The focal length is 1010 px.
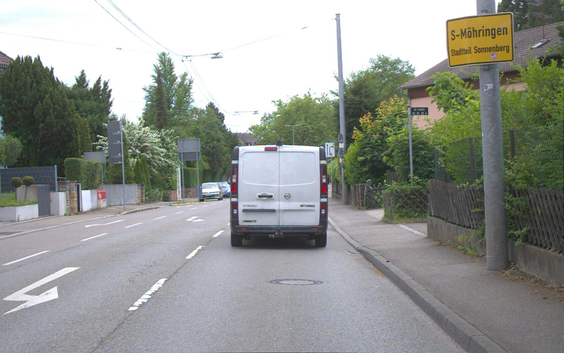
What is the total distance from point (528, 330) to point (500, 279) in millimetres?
3529

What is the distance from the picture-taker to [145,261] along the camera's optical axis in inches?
630

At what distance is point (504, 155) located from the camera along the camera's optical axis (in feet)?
51.0

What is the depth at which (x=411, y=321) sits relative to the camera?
9.89 m

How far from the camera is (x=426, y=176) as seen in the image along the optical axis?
26574 millimetres

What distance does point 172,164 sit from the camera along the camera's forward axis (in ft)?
241

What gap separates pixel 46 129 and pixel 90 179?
193 inches

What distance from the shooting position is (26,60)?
159ft

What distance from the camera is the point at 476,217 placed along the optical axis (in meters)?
15.3

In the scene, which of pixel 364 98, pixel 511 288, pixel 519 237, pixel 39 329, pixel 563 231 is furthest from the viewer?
pixel 364 98

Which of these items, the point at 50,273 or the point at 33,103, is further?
the point at 33,103

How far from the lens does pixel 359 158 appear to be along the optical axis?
135ft

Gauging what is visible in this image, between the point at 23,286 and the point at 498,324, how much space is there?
665 centimetres

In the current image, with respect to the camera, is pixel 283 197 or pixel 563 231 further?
pixel 283 197

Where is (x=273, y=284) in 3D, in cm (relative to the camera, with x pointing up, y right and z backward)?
(-141, -8, -1286)

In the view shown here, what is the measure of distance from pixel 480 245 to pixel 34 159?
36.9 m

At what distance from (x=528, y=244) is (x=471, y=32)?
2.68 meters

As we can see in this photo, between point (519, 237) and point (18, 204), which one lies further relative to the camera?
point (18, 204)

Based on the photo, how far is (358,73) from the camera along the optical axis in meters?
46.0

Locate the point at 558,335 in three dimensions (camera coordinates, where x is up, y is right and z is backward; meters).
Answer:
(-1.28, 2.21, -8.01)

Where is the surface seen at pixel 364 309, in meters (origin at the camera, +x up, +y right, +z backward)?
(-1.43, 0.90, -10.69)

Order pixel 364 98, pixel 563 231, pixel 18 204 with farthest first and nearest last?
pixel 364 98 > pixel 18 204 > pixel 563 231

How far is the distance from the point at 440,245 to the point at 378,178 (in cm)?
2310
